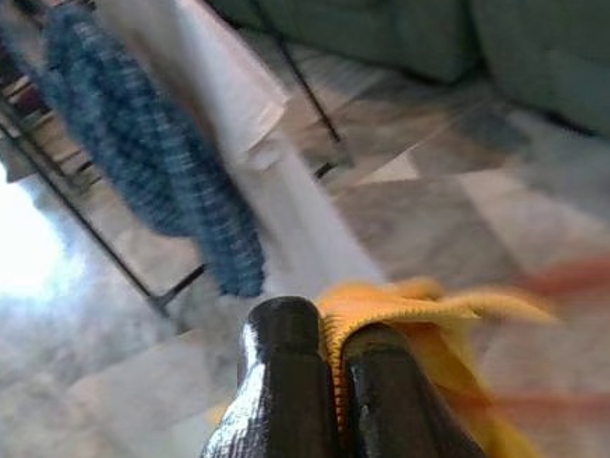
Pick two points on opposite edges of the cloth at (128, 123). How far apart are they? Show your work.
True size ≈ 34.2 cm
Opposite edges: (46, 23), (262, 287)
Apparent size = sqrt((262 - 46)^2 + (287 - 23)^2) = 341 px
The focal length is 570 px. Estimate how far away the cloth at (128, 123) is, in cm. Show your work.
Depth = focal length * true size / apparent size = 570 * 34.2 / 341 = 57.2 cm
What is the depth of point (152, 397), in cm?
110.4
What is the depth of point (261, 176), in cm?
59.1
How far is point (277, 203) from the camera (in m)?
0.620
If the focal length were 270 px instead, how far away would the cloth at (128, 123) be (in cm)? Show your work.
Depth = focal length * true size / apparent size = 270 * 34.2 / 341 = 27.1 cm
